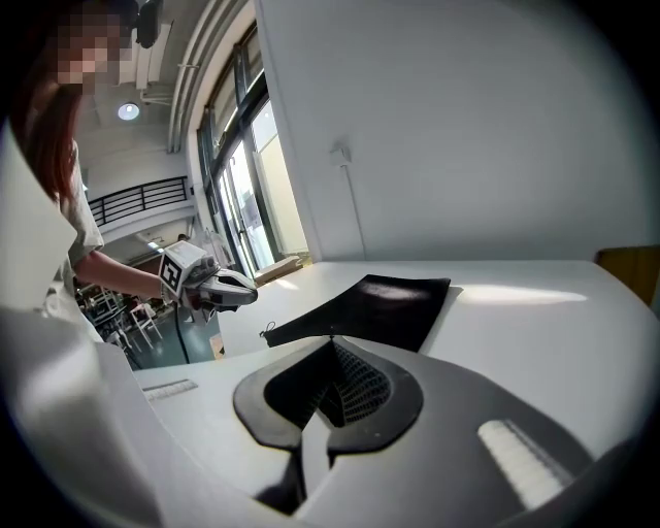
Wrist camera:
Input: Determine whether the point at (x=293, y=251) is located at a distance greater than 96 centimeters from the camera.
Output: Yes.
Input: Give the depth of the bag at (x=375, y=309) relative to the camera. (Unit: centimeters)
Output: 31.5 centimeters.
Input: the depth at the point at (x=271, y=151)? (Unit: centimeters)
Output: 143.8 centimeters.
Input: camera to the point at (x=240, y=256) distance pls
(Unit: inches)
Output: 108.7 inches.
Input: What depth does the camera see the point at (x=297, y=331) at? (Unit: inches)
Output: 12.0 inches.
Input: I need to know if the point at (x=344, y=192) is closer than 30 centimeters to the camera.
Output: No.
